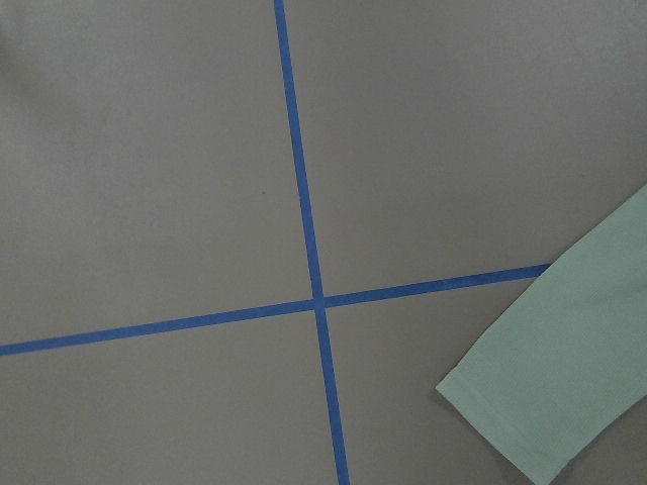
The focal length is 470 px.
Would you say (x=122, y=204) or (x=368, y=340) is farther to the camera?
(x=122, y=204)

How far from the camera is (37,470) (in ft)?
1.482

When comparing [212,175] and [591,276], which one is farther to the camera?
[212,175]

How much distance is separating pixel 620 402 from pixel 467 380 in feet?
0.424

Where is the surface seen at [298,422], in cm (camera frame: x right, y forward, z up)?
(-2.3, 43.1, -16.3)

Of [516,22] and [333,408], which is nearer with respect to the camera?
[333,408]

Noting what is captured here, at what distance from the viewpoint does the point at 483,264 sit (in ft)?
1.433

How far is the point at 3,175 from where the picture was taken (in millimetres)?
510

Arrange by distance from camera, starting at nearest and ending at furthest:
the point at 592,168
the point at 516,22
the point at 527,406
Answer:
1. the point at 527,406
2. the point at 592,168
3. the point at 516,22

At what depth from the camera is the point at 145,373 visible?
45.6 cm

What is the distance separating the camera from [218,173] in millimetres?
482

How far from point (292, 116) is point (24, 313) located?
341 millimetres

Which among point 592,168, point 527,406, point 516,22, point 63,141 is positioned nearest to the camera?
point 527,406

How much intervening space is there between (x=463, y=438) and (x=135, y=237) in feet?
1.205

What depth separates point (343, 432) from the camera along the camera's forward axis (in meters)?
0.426

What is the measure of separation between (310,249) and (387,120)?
15.0cm

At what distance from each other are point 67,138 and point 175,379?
0.935 feet

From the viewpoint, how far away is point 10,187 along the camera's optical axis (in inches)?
19.93

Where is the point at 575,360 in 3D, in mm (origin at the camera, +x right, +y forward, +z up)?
(221, 412, -101)

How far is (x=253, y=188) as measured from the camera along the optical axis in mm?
475

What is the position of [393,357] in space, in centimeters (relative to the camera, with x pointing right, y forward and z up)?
(6.4, 43.2, -10.3)

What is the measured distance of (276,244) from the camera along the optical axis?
0.462m

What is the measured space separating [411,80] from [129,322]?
372 millimetres
